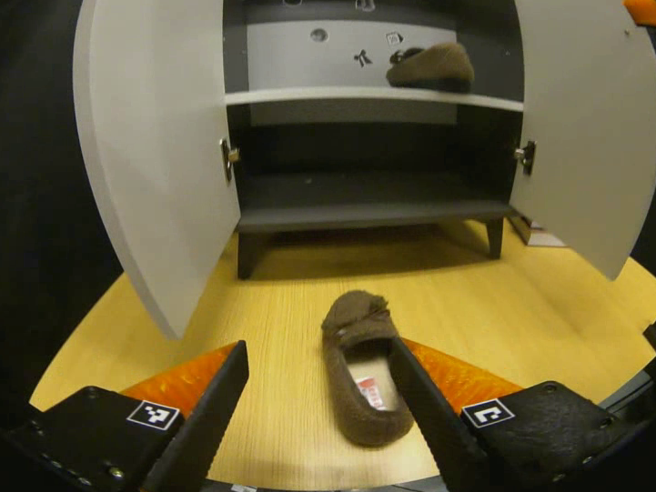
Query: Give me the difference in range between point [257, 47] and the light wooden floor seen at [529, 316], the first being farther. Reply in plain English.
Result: The gap is 102 millimetres.
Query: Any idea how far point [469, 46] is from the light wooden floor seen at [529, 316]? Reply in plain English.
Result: ~606 millimetres
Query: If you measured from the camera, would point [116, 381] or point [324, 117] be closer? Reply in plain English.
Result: Point [116, 381] sits closer.
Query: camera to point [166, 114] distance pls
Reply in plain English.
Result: That's 185 millimetres.
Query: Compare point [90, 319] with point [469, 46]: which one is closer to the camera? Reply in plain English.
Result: It looks like point [90, 319] is nearer.
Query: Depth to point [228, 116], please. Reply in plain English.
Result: It's about 349 millimetres away.
